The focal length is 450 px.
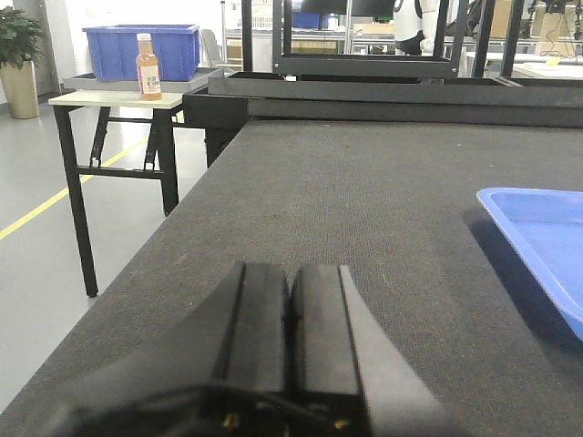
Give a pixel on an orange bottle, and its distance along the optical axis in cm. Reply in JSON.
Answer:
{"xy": [148, 66], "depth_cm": 127.7}

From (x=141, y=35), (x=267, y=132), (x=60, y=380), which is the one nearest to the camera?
(x=60, y=380)

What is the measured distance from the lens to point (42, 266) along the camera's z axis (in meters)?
2.240

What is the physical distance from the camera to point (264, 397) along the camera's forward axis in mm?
69

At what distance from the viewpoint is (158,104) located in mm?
1282

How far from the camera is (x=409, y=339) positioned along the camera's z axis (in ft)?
1.022

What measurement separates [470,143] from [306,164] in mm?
322

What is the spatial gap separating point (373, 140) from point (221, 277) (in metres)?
0.517

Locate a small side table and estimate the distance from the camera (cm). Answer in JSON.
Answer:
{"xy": [113, 101], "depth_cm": 134.9}

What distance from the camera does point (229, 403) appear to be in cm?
6.7

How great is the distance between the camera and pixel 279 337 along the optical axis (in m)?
0.084

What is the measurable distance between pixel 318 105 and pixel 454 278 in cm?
61.8

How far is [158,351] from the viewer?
0.247ft

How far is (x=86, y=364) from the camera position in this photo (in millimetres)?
291

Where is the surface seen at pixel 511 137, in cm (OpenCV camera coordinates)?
(43.2, -11.5, 84.9)

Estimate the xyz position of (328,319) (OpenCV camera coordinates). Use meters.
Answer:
(0.010, 0.024, 0.091)

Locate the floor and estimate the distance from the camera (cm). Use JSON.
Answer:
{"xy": [55, 236], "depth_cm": 256.3}

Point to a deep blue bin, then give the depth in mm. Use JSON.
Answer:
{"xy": [113, 53], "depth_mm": 1403}

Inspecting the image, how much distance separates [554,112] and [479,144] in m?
0.239

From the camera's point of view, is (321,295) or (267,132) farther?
(267,132)

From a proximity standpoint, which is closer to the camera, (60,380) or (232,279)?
(232,279)
